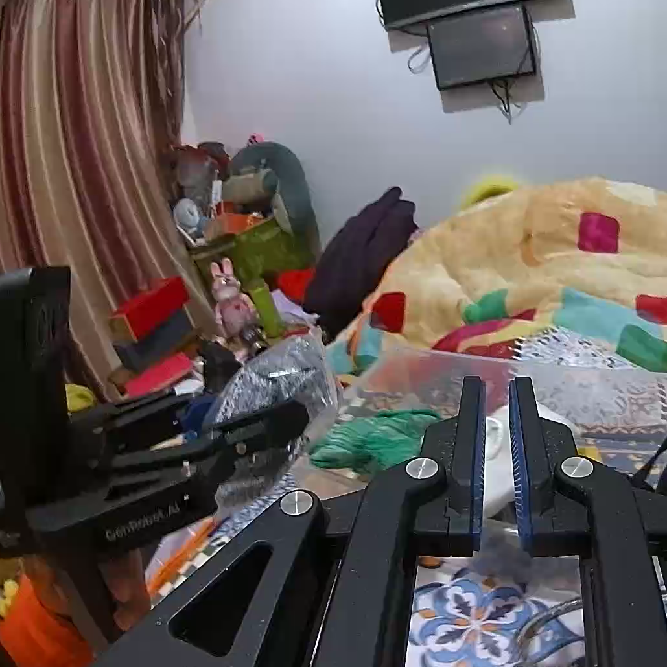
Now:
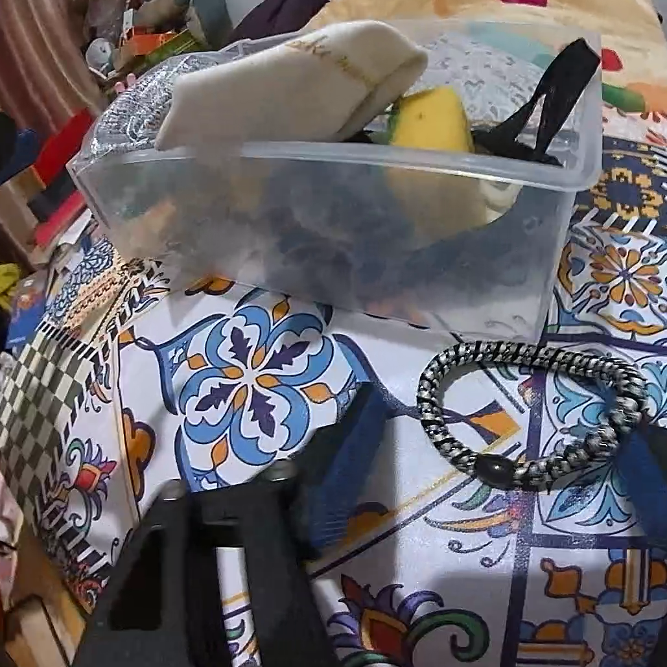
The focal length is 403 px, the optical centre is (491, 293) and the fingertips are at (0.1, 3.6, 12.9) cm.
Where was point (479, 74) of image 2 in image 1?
[589, 376]
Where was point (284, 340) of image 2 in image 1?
[496, 603]
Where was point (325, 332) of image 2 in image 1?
[524, 598]
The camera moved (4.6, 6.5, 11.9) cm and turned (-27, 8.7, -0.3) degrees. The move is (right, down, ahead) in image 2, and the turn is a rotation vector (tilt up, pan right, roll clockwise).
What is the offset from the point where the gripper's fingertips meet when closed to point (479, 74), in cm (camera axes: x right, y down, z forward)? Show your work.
Same point in image 1: (589, 376)
Lens distortion: too large to triangulate
Estimated depth ≈ 27.8 cm
Right of the camera ≈ -0.9 cm
Down from the camera ≈ -17.0 cm
From the fingertips = (right, down, depth) − fingertips = (-0.9, -17.0, 27.8) − (0.1, 3.6, 12.9) = (-1.0, -20.6, 14.9) cm
Would the fingertips close on that exact spot? no
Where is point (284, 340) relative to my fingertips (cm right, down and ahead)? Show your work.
Same point in image 1: (496, 603)
Lens distortion: too large to triangulate
Estimated depth ≈ 13.8 cm
Right of the camera ≈ -7.9 cm
Down from the camera ≈ 1.8 cm
From the fingertips = (right, down, depth) − fingertips = (-7.9, 1.8, 13.8) − (0.1, 3.6, 12.9) = (-8.0, -1.8, 0.9) cm
Would the fingertips close on that exact spot? no
